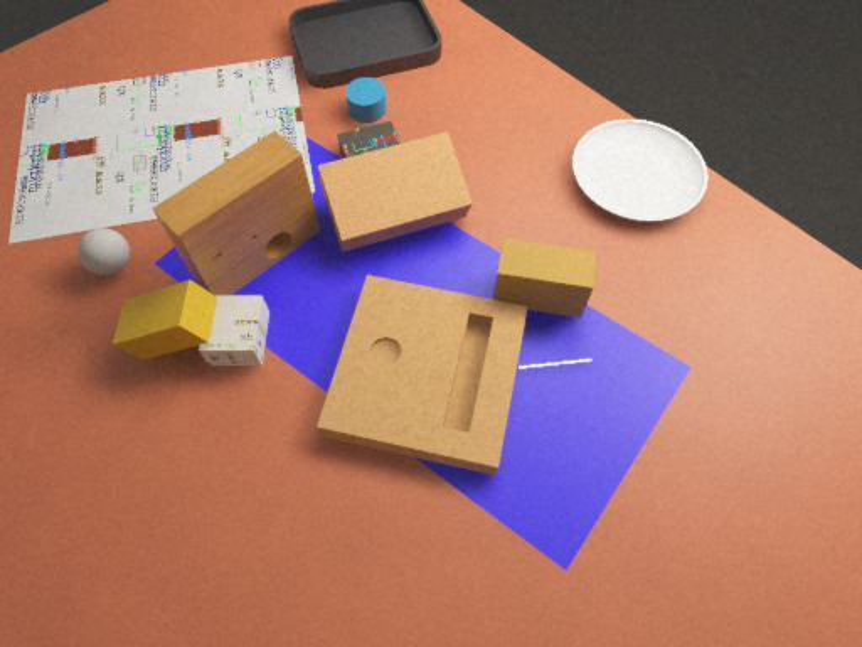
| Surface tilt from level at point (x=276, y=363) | 1° |
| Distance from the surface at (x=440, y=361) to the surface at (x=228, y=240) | 0.205 metres |
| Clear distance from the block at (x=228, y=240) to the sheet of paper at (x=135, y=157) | 0.018 metres |
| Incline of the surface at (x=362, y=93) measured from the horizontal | 0° |
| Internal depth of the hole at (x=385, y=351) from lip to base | 0.006 metres |
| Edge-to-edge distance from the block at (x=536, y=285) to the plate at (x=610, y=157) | 0.079 metres |
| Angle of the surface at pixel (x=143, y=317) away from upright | 64° |
